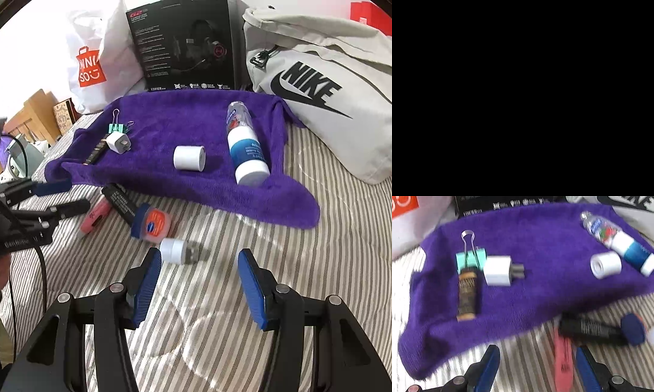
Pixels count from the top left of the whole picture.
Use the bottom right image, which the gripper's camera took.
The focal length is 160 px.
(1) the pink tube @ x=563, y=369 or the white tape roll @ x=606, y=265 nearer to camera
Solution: the pink tube
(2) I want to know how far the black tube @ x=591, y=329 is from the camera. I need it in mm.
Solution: roughly 149 millimeters
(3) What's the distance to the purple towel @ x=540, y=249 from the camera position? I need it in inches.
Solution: roughly 9.0 inches
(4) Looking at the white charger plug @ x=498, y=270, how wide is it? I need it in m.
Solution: roughly 0.047 meters
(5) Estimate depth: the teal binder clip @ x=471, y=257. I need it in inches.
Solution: roughly 7.6 inches
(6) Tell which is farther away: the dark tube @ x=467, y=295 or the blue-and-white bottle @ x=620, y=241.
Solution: the blue-and-white bottle
